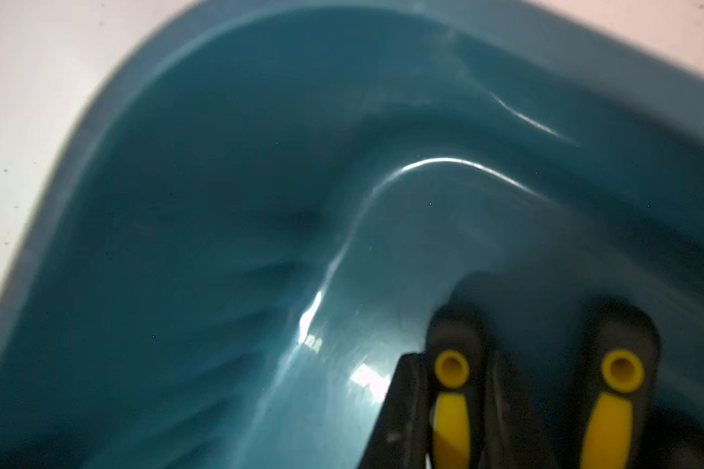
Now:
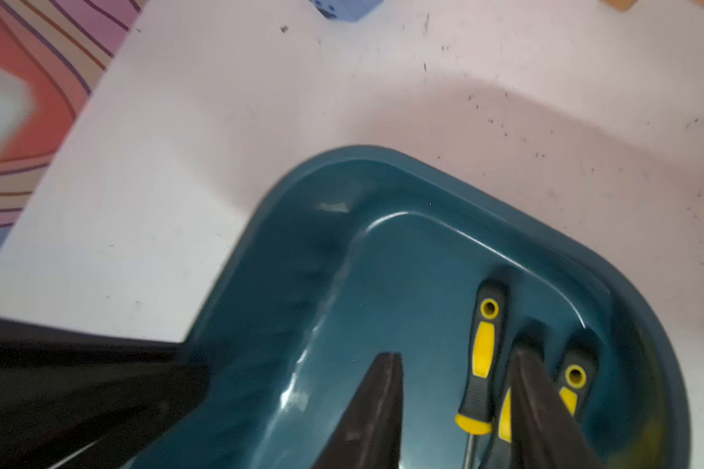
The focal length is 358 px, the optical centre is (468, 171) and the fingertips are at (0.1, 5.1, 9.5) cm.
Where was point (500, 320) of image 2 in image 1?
[645, 395]
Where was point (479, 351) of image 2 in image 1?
[597, 451]
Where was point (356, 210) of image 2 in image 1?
[348, 152]
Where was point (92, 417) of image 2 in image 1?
out of view
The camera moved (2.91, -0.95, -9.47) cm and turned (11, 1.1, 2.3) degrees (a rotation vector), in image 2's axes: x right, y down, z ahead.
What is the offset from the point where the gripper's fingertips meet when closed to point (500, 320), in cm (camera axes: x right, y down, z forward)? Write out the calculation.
Match in image 1: (645, 395)
Lens distortion: small
Without the rotation = (645, 395) rotated by (-11, -1.1, -2.3) degrees = (675, 493)
Parallax in x = 675 − 500 = 175 px
Pixels from centre = 675 − 468 = 207 px
Depth = (focal length × move right − pixels from centre × move ahead) ÷ parallax = (358 × 2.91 − 207 × (-9.47)) ÷ 175 = (1041.78 − (-1960.29)) ÷ 175 = 3002.07 ÷ 175 = 17.2 cm
Right of the camera ≈ 1.5 cm
Down from the camera ≈ 6.6 cm
From the fingertips = (right, down, depth) − fingertips = (1.5, 6.6, 17.2) − (0.1, 5.1, 9.5) = (1.4, 1.5, 7.7) cm
If I closed now, would that point be between the fingertips? no
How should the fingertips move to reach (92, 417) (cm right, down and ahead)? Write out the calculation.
Match in image 1: out of view, so can't triangulate
Depth by eye ≈ 11.8 cm
Right of the camera ≈ -12.5 cm
Down from the camera ≈ 7.6 cm
From the fingertips = (right, down, depth) − fingertips = (-12.5, 7.6, 11.8) − (0.1, 5.1, 9.5) = (-12.6, 2.5, 2.3) cm
If I closed now, would that point be between the fingertips? no
